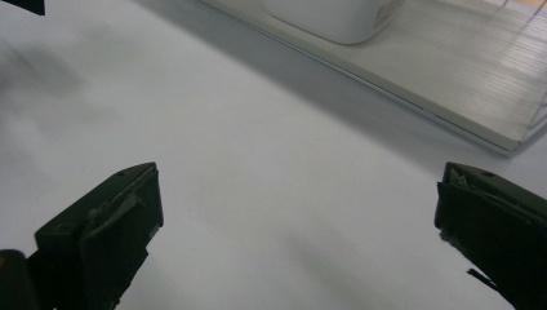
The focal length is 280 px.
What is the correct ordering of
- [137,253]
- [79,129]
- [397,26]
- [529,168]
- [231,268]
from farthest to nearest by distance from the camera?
[397,26] → [79,129] → [529,168] → [231,268] → [137,253]

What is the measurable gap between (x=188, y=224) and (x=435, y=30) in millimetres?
256

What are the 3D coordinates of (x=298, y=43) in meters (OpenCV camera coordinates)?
(0.023, -0.100, 0.251)

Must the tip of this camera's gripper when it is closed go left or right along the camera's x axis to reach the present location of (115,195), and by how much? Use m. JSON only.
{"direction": "left", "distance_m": 0.048}

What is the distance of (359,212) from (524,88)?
0.154 m

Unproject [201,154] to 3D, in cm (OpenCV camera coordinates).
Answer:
(-5.2, 0.0, 20.4)

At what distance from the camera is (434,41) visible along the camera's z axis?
0.768 ft

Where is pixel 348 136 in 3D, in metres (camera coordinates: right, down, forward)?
(0.056, -0.013, 0.206)

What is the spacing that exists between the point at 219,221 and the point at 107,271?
114 millimetres

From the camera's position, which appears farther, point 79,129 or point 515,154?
point 79,129

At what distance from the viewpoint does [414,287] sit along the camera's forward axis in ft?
0.490

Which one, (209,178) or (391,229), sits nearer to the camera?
(391,229)

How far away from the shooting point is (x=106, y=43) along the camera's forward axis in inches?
11.23

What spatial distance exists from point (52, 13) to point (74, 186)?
9.77 inches

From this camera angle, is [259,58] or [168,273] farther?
[259,58]

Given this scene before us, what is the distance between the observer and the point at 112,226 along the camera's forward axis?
64 mm

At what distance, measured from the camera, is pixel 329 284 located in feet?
0.501

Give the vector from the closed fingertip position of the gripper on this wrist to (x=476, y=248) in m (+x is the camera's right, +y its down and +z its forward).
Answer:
(0.046, 0.019, -0.038)

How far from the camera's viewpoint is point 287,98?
230mm

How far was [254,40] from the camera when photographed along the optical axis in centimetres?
27.4

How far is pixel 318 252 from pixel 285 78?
148 mm

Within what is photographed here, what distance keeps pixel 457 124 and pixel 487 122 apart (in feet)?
0.055

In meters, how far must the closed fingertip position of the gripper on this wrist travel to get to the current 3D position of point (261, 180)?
0.080

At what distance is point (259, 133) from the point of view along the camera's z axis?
212mm

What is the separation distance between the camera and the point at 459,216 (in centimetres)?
7.9

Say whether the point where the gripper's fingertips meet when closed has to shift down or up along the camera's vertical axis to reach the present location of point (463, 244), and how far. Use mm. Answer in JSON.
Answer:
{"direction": "down", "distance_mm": 19}

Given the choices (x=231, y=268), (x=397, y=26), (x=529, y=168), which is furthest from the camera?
(x=397, y=26)
